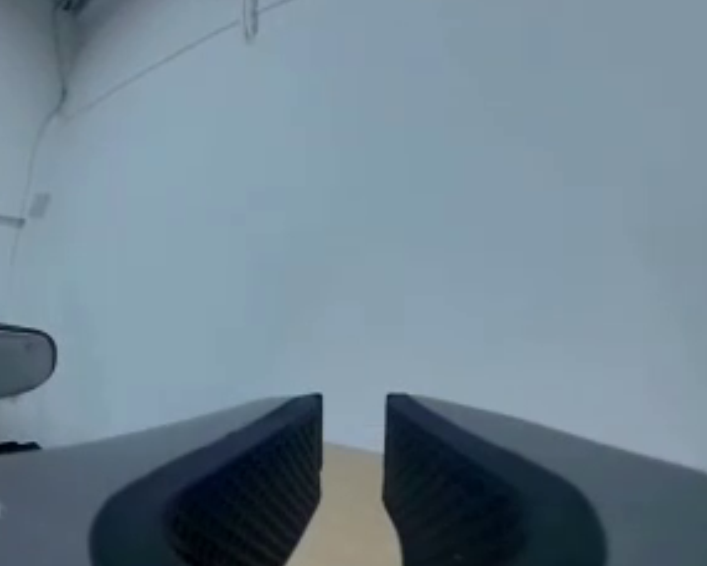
1. Could you estimate how far pixel <581, 343> is from the camera? A rough figure will do. Don't use digits.
sixty-four centimetres
2. Where along the depth axis is pixel <529, 353>, counting from the camera? A rough figure will do. Don't use digits.
sixty-eight centimetres
3. How far does pixel <174, 90> lie from the point of view of this shot? A rough figure will do. Don't use digits.
one hundred twenty centimetres
4. What is the direct line distance between pixel <581, 343> and pixel <60, 60>? A rough figure will do. Don't use digits.
two hundred eighty-two centimetres
5. Answer this for the image: pixel <60, 60> closer to the camera than pixel <666, 80>?
no
